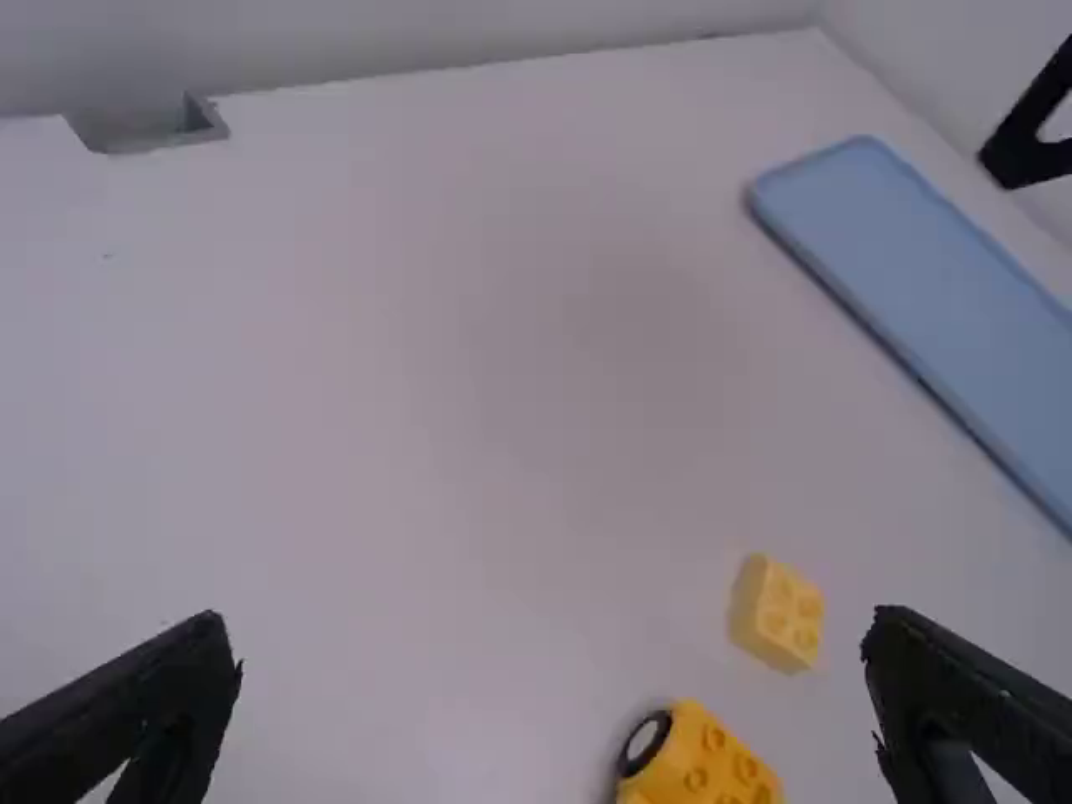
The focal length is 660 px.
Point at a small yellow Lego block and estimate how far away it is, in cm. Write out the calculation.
Pixel: (776, 607)
Opposite edges: (758, 657), (796, 575)
Span in the image = √((796 - 758)² + (657 - 575)²) = 90 px
Actual span ≈ 4.2 cm
Distance = focal length · actual span / span in the image = 660 · 4.2 / 90 = 30.8 cm
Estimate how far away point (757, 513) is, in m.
0.343
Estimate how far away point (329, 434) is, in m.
0.272
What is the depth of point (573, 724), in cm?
24.9
